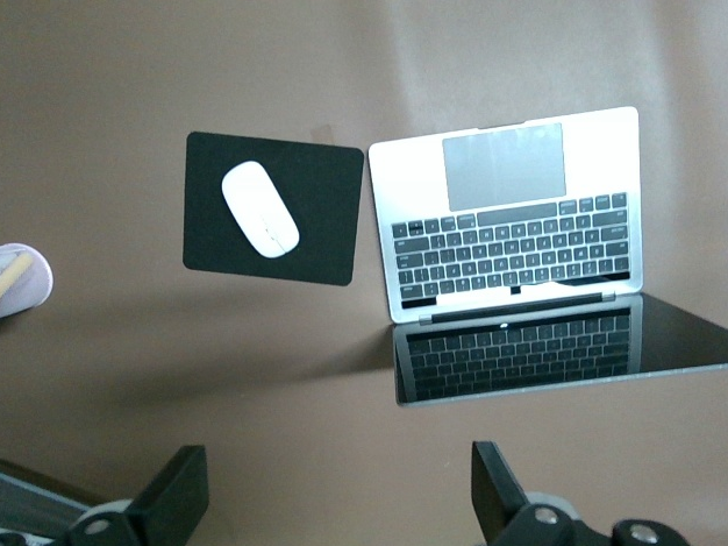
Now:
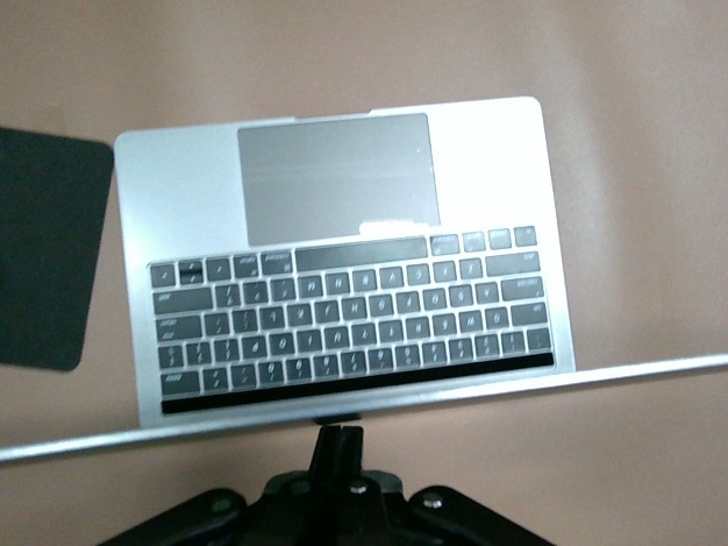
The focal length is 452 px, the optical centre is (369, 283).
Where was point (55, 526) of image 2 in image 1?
[345, 367]
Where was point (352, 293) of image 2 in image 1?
[511, 238]
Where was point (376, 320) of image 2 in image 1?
[524, 254]
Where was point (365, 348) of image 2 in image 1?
[517, 270]
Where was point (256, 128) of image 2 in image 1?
[454, 138]
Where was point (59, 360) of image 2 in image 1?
[340, 279]
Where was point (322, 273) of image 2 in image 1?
[493, 226]
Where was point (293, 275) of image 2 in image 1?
[476, 228]
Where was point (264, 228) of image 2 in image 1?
[459, 200]
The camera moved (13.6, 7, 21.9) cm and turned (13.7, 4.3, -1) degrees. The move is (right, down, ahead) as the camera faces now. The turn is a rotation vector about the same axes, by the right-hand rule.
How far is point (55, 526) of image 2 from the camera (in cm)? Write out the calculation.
Same point in image 1: (345, 367)
Lens distortion: small
With the camera's turn undone = (345, 367) rotated by (-13.7, -4.3, 1) degrees = (305, 487)
Shift in x = 305 - 55 = 250 px
Pixels from centre = 305 - 369 = -64 px
Depth = (focal length * move right - pixels from centre * move ahead) / shift = (452 * 13.6 - (-64) * 21.9) / 250 = (6147.2 - (-1401.6)) / 250 = 7548.8 / 250 = 30.2 cm
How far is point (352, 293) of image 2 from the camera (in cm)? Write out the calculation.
Same point in image 1: (511, 238)
Lens distortion: small
With the camera's turn undone = (511, 238) rotated by (-13.7, -4.3, 1) degrees = (475, 349)
Shift in x = 475 - 352 = 123 px
Pixels from centre = 475 - 369 = 106 px
Depth = (focal length * move right - pixels from centre * move ahead) / shift = (452 * 13.6 - 106 * 21.9) / 123 = (6147.2 - 2321.4) / 123 = 3825.8 / 123 = 31.1 cm
